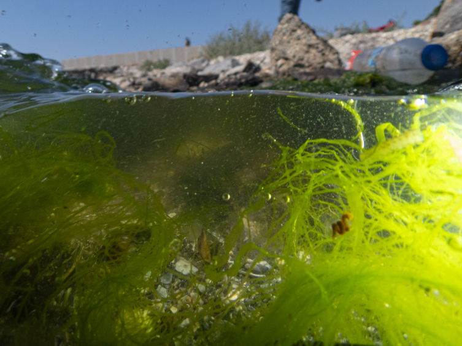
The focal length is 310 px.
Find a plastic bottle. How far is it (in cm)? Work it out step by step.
Location: (404, 60)
Endpoints: (353, 63), (446, 58)
Span in the image = sqrt((446 - 353)**2 + (63 - 58)**2) = 93 px
True span ~ 16.0 cm
Depth = focal length * true span / span in the image = 310 * 16.0 / 93 = 53.3 cm
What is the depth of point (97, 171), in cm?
18.0
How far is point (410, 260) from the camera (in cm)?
15.3
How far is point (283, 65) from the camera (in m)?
0.63
